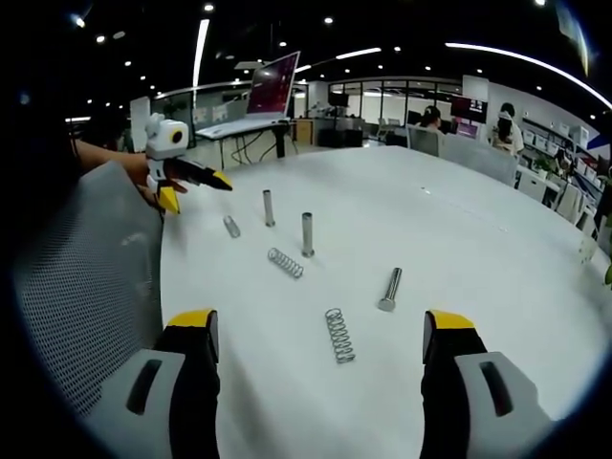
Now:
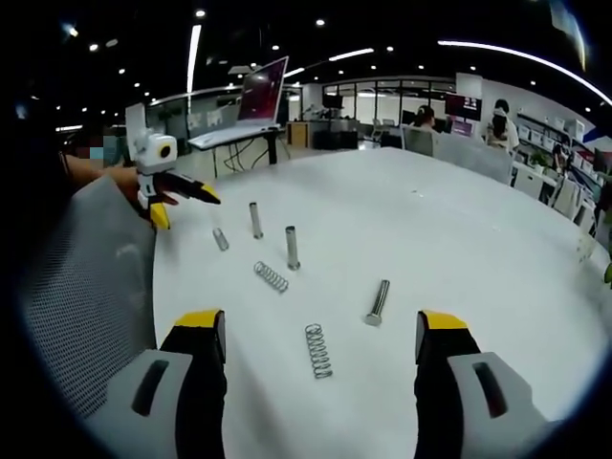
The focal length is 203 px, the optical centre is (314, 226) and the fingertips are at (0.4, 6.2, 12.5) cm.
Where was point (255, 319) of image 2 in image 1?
[270, 305]
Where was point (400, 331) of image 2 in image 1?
[412, 316]
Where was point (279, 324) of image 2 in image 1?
[296, 310]
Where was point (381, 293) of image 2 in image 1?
[393, 280]
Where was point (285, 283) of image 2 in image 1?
[300, 269]
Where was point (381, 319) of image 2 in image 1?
[394, 304]
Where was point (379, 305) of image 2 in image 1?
[392, 290]
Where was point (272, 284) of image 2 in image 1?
[286, 270]
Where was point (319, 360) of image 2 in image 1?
[341, 344]
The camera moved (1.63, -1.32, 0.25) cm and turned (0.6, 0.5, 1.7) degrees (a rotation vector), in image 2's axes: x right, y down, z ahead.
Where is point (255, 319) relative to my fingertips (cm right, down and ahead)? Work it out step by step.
Same point in image 1: (270, 305)
Lens distortion: too large to triangulate
Depth ≈ 18.8 cm
Right of the camera ≈ -6.0 cm
Down from the camera ≈ 9.6 cm
Offset = (right, down, depth) - fingertips = (-6.0, 9.6, 18.8) - (0.4, 6.2, 12.5) = (-6.4, 3.4, 6.3) cm
Between the fingers? no
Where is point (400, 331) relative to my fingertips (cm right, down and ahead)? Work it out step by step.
Same point in image 1: (412, 316)
Lens distortion: too large to triangulate
Depth ≈ 16.8 cm
Right of the camera ≈ 8.5 cm
Down from the camera ≈ 10.3 cm
Offset = (right, down, depth) - fingertips = (8.5, 10.3, 16.8) - (0.4, 6.2, 12.5) = (8.1, 4.1, 4.3) cm
Between the fingers? no
